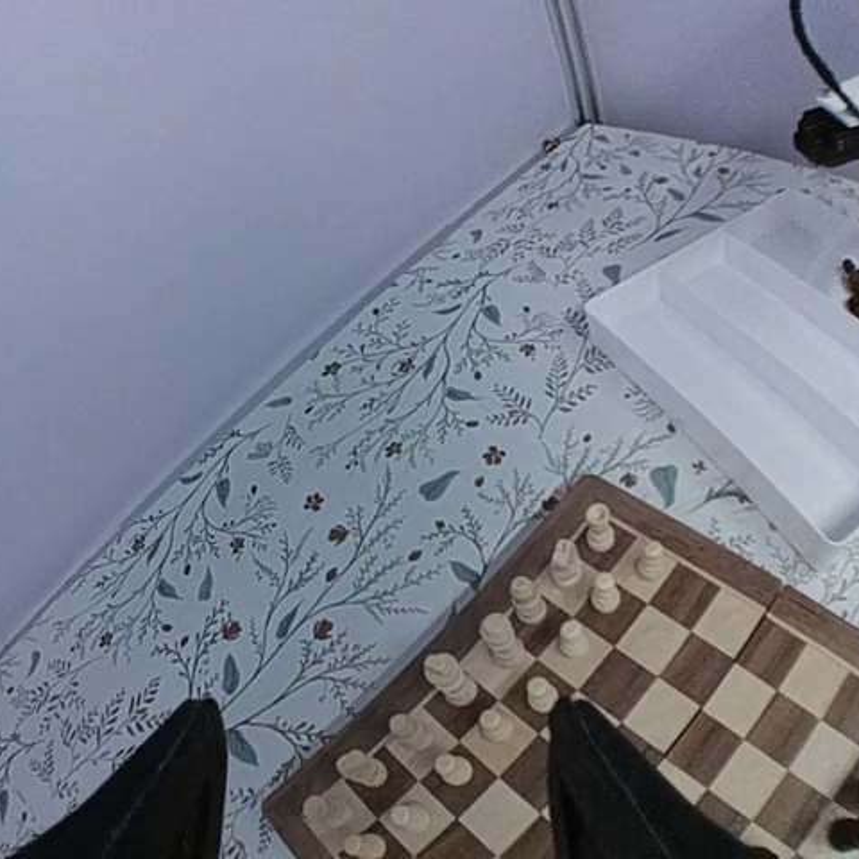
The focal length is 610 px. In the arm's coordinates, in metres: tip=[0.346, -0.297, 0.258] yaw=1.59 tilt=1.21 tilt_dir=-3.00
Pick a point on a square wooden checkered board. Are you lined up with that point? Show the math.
Square wooden checkered board: at (759, 702)
Going straight down, the gripper lands at: (536, 818)
Offset right in the image ≈ 0.121 m
Offset up in the image ≈ 0.036 m
Image right, in the arm's axes = (cos(yaw), sin(yaw)) = (cos(1.59), sin(1.59)) = (-0.019, 1.000)
Image up, in the arm's axes = (-sin(yaw), cos(yaw)) = (-1.000, -0.019)
Move = offset right · image right + offset up · image up = 0.121 · (-0.019, 1.000) + 0.036 · (-1.000, -0.019) = (-0.038, 0.120) m
New position = tip + move = (0.346, -0.297) + (-0.038, 0.120) = (0.308, -0.177) m
Distance to move = √((-0.038)² + 0.120²) = 0.126 m
Lined up (within 0.02 m)? 0.126 ≥ 0.02, so no
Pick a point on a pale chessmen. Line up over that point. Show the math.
Pale chessmen: at (358, 768)
Going straight down, the gripper lands at: (536, 818)
Offset right in the image ≈ -0.084 m
Offset up in the image ≈ 0.032 m
Image right, in the arm's axes = (cos(yaw), sin(yaw)) = (cos(1.59), sin(1.59)) = (-0.019, 1.000)
Image up, in the arm's axes = (-sin(yaw), cos(yaw)) = (-1.000, -0.019)
Move = offset right · image right + offset up · image up = -0.084 · (-0.019, 1.000) + 0.032 · (-1.000, -0.019) = (-0.030, -0.085) m
New position = tip + move = (0.346, -0.297) + (-0.030, -0.085) = (0.316, -0.382) m
Distance to move = √((-0.030)² + (-0.085)²) = 0.090 m
Lined up before the move (within 0.02 m)? 0.090 ≥ 0.02, so no
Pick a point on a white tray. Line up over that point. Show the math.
White tray: at (820, 407)
Going straight down, the gripper lands at: (536, 818)
Offset right in the image ≈ 0.229 m
Offset up in the image ≈ 0.209 m
Image right, in the arm's axes = (cos(yaw), sin(yaw)) = (cos(1.59), sin(1.59)) = (-0.019, 1.000)
Image up, in the arm's axes = (-sin(yaw), cos(yaw)) = (-1.000, -0.019)
Move = offset right · image right + offset up · image up = 0.229 · (-0.019, 1.000) + 0.209 · (-1.000, -0.019) = (-0.213, 0.225) m
New position = tip + move = (0.346, -0.297) + (-0.213, 0.225) = (0.133, -0.072) m
Distance to move = √((-0.213)² + 0.225²) = 0.310 m
Lined up before the move (within 0.02 m)? 0.310 ≥ 0.02, so no
